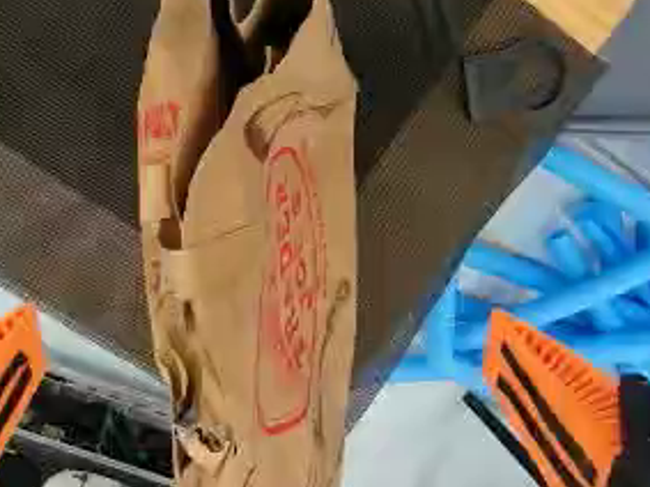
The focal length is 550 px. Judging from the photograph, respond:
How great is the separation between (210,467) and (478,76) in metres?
0.437

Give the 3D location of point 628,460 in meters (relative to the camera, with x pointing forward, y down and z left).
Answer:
(0.125, 0.045, -0.063)

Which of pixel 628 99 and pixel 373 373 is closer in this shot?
pixel 373 373

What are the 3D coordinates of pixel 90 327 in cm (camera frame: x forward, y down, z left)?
(52.0, 8.2, 22.9)

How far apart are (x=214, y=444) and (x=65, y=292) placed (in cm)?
35.3

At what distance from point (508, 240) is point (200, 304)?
1156 millimetres

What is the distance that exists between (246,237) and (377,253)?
1.051 feet

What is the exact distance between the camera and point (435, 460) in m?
1.365

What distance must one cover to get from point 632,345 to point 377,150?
896 millimetres

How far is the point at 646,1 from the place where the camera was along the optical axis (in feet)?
2.146

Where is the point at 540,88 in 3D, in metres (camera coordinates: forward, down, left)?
(0.545, -0.151, -0.207)

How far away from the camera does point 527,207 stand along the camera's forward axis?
126.4 centimetres

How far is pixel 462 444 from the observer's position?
4.493 feet

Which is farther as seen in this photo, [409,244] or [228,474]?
[409,244]

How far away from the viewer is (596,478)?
0.130 meters

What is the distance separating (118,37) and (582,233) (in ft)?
3.376

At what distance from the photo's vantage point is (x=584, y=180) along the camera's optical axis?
108.3 centimetres

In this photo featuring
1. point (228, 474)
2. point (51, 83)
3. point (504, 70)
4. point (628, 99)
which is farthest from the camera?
point (628, 99)

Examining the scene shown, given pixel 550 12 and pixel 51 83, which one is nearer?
pixel 51 83

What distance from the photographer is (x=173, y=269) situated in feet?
0.689

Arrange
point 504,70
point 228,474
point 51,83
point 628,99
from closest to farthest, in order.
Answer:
1. point 228,474
2. point 51,83
3. point 504,70
4. point 628,99

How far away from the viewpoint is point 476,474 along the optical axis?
4.572 feet

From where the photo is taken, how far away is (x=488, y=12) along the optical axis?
52.3 cm
